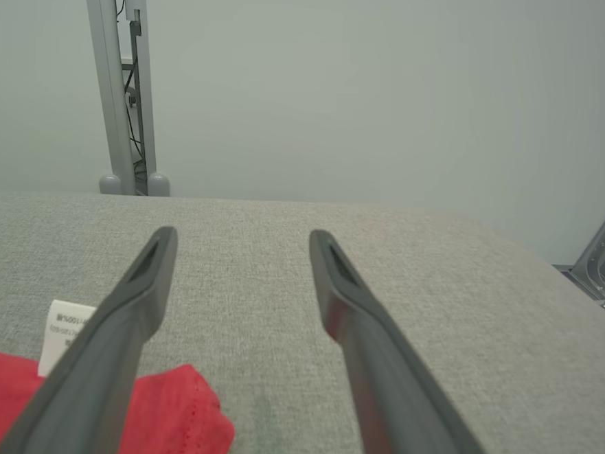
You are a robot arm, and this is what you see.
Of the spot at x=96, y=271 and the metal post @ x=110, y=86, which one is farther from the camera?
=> The metal post @ x=110, y=86
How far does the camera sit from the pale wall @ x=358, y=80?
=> 0.556 m
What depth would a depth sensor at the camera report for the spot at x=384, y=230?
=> 0.302 m
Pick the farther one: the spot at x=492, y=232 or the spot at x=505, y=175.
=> The spot at x=505, y=175
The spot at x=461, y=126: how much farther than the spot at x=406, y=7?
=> 0.107 m
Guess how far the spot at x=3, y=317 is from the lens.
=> 0.144 m
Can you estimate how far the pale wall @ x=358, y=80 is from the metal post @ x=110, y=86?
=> 0.388 m
